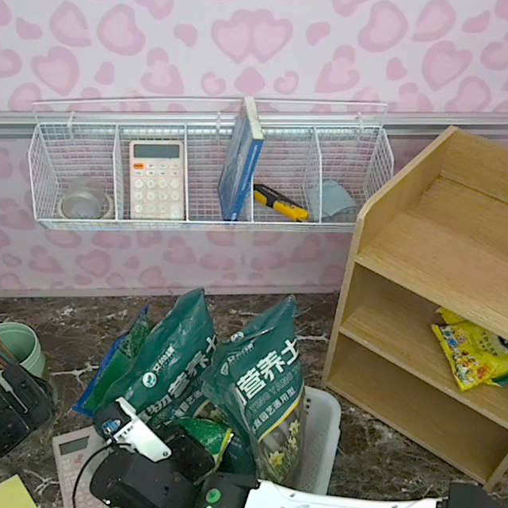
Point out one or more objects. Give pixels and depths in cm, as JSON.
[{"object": "wooden shelf unit", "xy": [483, 282], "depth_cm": 79.5}, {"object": "yellow fertilizer packet", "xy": [477, 357], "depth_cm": 86.4}]
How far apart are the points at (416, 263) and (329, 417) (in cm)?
27.1
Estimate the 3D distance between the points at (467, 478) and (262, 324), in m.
0.46
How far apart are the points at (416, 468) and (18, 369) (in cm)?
67.6
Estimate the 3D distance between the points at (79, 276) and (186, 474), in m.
0.68
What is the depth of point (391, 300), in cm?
98.4
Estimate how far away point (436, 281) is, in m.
0.80
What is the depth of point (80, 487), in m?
0.94
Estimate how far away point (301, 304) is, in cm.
121.9
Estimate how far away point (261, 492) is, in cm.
56.6
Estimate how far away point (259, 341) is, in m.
0.78
